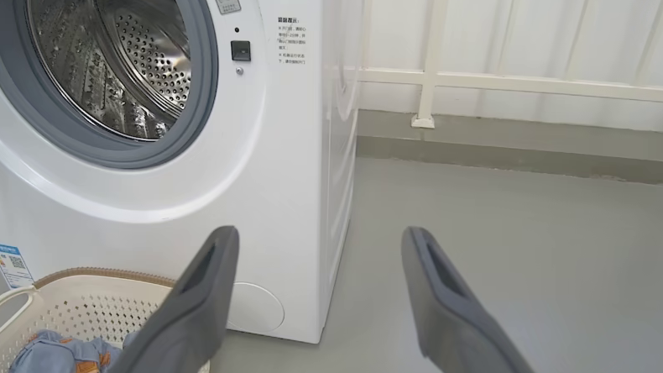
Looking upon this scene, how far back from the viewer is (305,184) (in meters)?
0.493

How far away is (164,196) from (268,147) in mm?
186

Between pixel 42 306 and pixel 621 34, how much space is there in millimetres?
1461

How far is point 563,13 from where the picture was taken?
1158 mm

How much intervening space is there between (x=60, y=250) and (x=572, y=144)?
51.09 inches

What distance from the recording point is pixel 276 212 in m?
0.521

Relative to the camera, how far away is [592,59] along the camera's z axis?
47.20 inches

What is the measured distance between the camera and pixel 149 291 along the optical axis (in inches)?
23.45

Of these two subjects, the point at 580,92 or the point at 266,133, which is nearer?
the point at 266,133

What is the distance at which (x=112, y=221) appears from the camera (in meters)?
0.575

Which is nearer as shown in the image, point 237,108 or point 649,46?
point 237,108

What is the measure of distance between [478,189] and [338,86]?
710 mm

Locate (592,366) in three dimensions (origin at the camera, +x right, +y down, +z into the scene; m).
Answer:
(0.392, 0.272, 0.654)

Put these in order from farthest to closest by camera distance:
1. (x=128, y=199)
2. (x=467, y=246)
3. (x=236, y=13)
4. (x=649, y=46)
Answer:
(x=649, y=46)
(x=467, y=246)
(x=128, y=199)
(x=236, y=13)

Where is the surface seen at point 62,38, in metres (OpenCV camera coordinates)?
(-0.425, -0.234, 0.620)

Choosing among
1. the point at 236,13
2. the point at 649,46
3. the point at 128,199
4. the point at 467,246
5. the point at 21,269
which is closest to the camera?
the point at 236,13

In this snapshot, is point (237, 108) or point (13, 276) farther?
point (13, 276)

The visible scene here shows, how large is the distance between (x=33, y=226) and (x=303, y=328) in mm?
439

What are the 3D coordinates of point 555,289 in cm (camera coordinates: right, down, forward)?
(41.3, 19.0, 80.3)

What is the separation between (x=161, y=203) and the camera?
1.854 ft

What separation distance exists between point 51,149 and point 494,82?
43.60 inches

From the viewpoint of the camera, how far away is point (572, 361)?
2.166 feet

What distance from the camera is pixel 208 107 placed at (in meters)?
0.487
